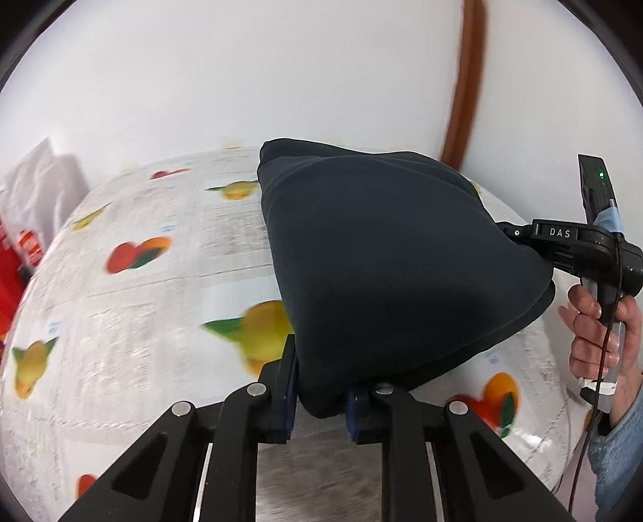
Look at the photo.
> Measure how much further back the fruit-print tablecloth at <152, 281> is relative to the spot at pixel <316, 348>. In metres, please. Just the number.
0.098
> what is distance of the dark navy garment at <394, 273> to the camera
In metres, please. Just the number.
0.102
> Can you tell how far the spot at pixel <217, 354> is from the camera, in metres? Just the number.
0.149
